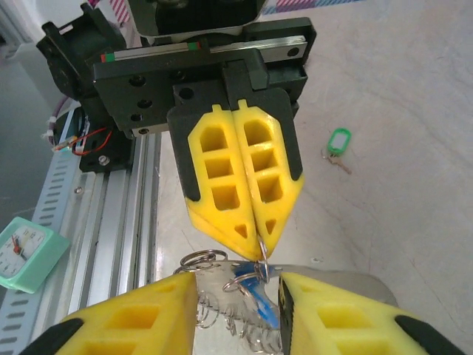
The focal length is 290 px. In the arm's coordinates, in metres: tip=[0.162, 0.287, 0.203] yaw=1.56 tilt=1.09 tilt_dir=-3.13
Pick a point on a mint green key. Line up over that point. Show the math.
Mint green key: pixel (338, 141)
Where the gripper would land: (248, 352)
Gap right in the image ≈ 0.124 m
Gap up in the image ≈ 0.229 m
Image right, in the arm's axes = (cos(yaw), sin(yaw)) = (cos(1.56), sin(1.56)) = (0.011, 1.000)
Image up, in the arm's axes = (-sin(yaw), cos(yaw)) = (-1.000, 0.011)
Move = gap right * image right + gap up * image up = 0.124 * (0.011, 1.000) + 0.229 * (-1.000, 0.011) = (-0.228, 0.127) m
New position = tip + move = (0.162, 0.287) + (-0.228, 0.127) = (-0.066, 0.414) m
Length of the move = sqrt((-0.228)^2 + 0.127^2) = 0.261 m
Lined up to begin with (within 0.02 m)? 0.261 >= 0.02, so no
